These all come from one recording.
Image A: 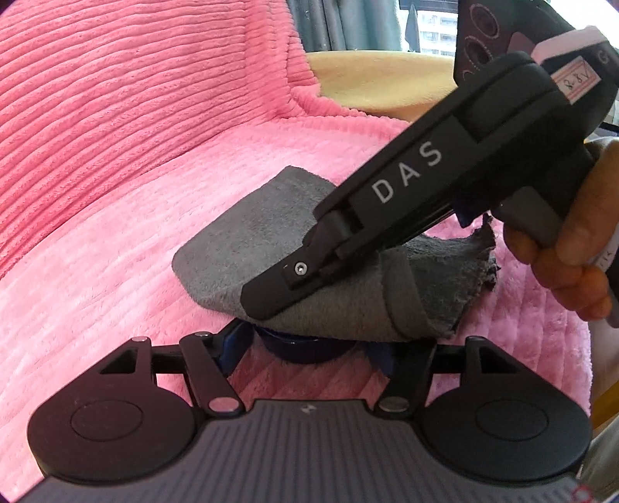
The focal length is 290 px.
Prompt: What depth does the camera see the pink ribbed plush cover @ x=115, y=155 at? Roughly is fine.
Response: 0.30m.

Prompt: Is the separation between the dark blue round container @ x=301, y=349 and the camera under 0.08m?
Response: No.

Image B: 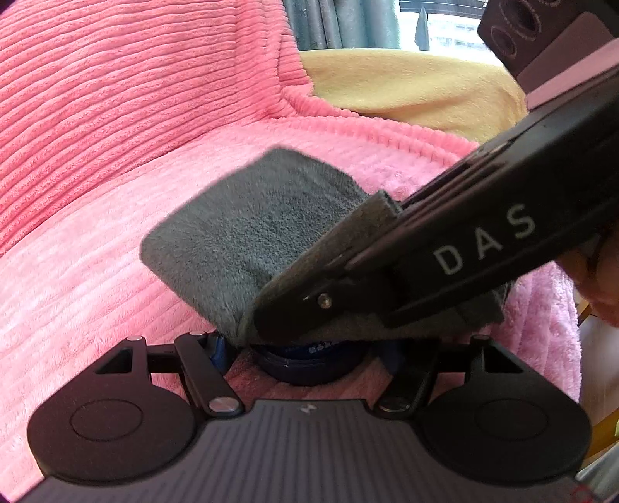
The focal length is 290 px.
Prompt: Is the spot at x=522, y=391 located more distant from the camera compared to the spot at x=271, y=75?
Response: No.

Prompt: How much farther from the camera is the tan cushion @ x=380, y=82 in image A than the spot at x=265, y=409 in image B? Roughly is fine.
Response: 0.41m.

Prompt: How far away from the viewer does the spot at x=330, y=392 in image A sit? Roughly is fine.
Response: 0.12m.

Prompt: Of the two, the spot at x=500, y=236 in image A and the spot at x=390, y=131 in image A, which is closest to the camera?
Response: The spot at x=500, y=236 in image A.

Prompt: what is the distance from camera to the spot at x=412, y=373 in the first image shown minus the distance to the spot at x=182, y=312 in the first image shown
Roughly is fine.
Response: -0.09m.

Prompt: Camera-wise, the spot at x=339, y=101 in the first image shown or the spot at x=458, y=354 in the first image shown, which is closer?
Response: The spot at x=458, y=354 in the first image shown.

